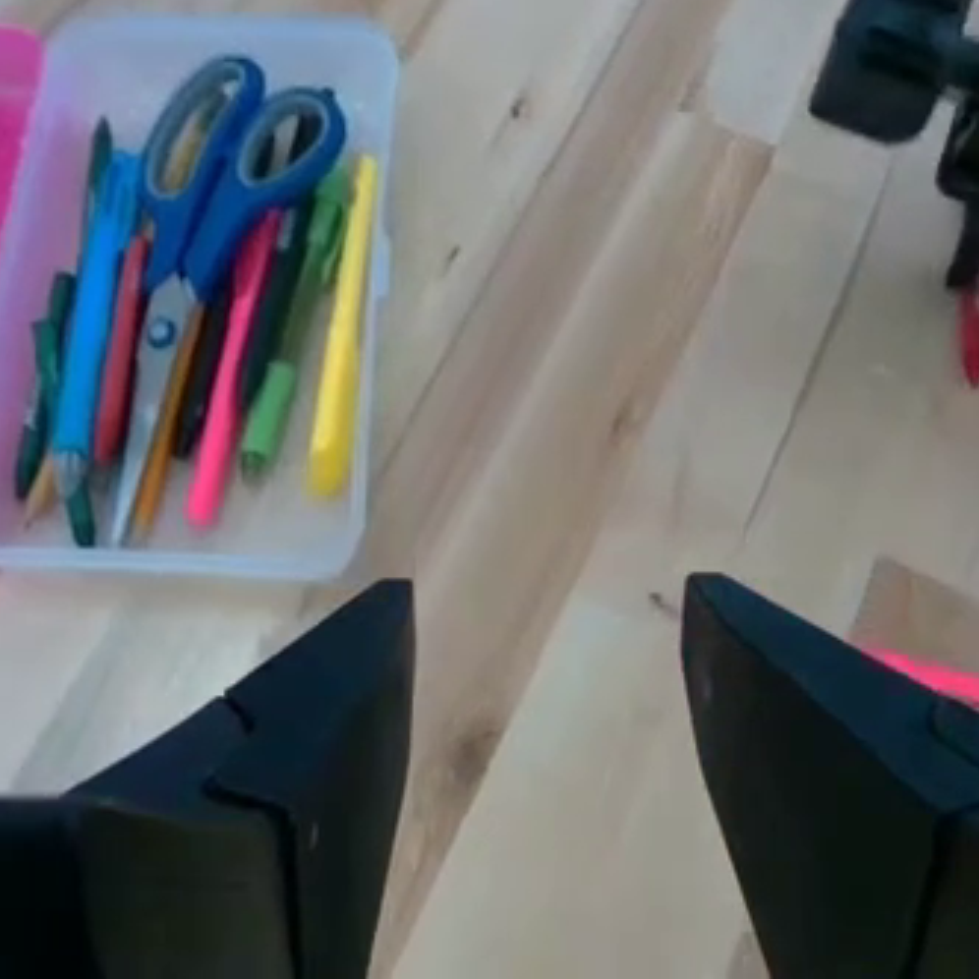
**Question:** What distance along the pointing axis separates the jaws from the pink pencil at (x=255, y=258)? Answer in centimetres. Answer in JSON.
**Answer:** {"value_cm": 25.5}

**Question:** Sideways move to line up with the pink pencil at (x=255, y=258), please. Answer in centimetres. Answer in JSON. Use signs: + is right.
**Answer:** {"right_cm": -8.8}

